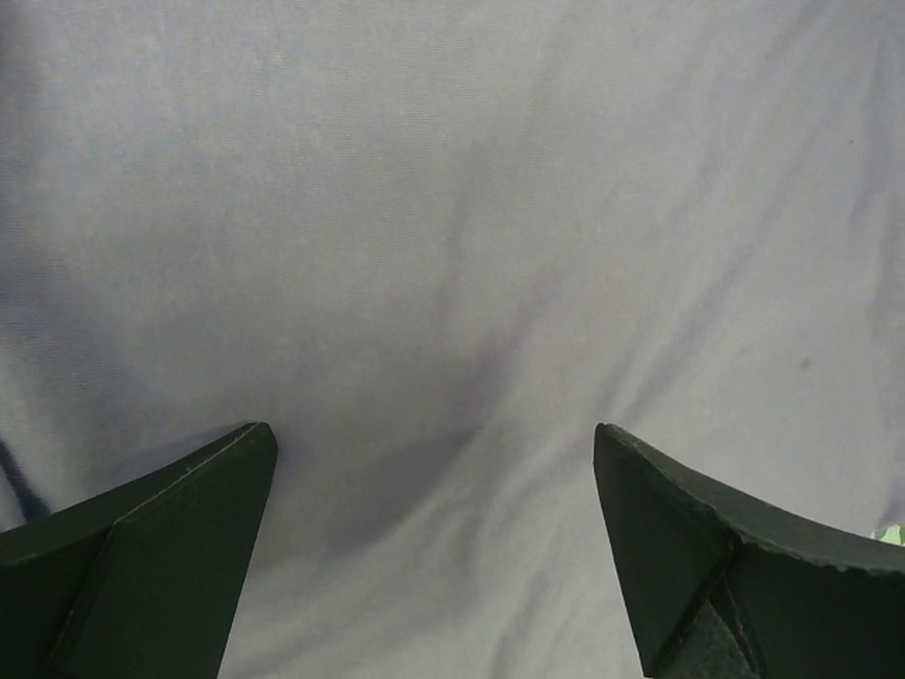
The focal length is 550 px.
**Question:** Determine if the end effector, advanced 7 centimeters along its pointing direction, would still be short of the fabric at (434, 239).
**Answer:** nope

